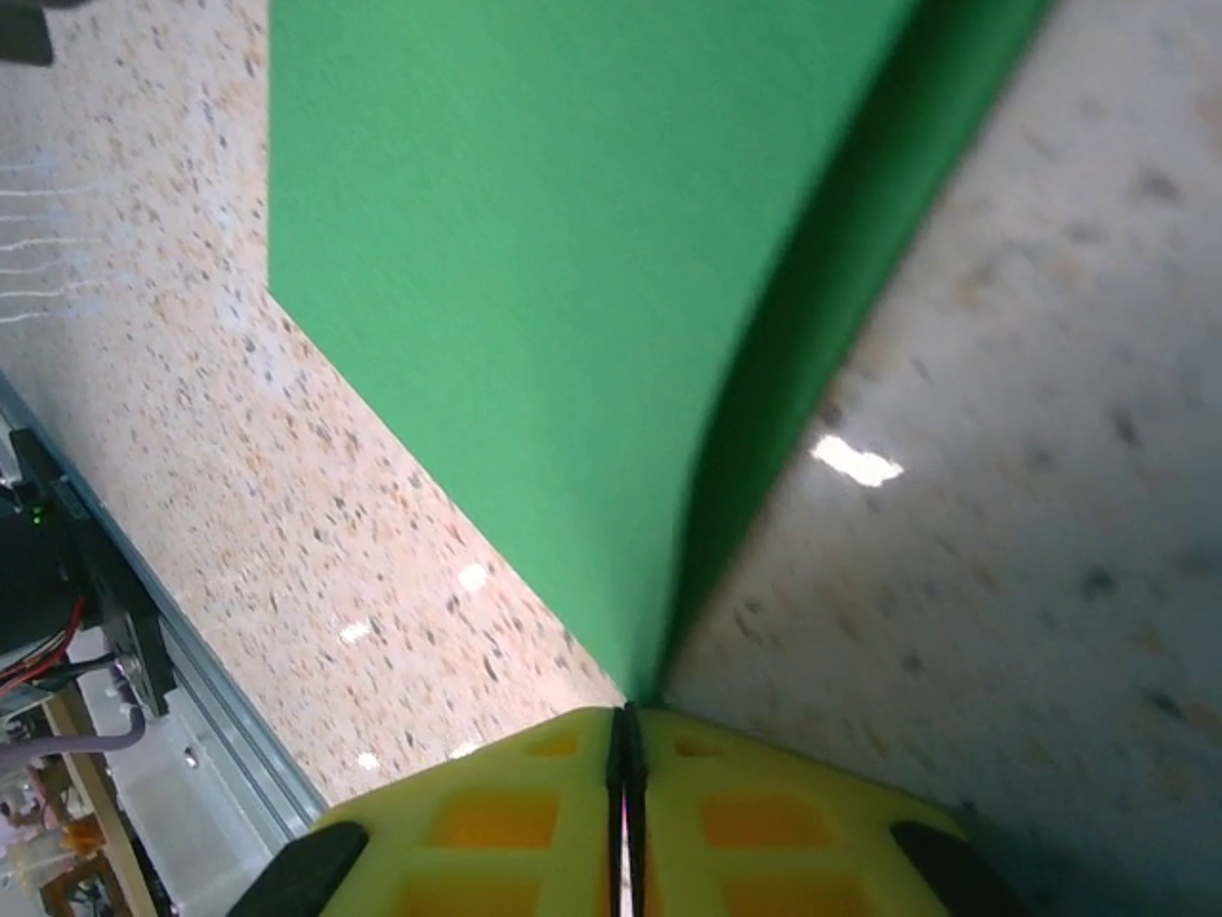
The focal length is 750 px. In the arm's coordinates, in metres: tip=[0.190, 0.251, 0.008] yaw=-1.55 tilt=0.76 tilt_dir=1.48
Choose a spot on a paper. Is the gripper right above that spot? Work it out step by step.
Paper: at (554, 268)
Spot straight below the gripper: (634, 736)
Gap right in the image ≈ -0.011 m
Gap up in the image ≈ 0.057 m
Image right, in the arm's axes = (cos(yaw), sin(yaw)) = (cos(-1.55), sin(-1.55)) = (0.021, -1.000)
Image up, in the arm's axes = (-sin(yaw), cos(yaw)) = (1.000, 0.021)
Move = gap right × image right + gap up × image up = -0.011 × (0.021, -1.000) + 0.057 × (1.000, 0.021) = (0.057, 0.012) m
New position = tip + move = (0.190, 0.251) + (0.057, 0.012) = (0.247, 0.263) m
Distance to move = √(0.057² + 0.012²) = 0.058 m
Lined up (within 0.02 m)? 0.058 ≥ 0.02, so no
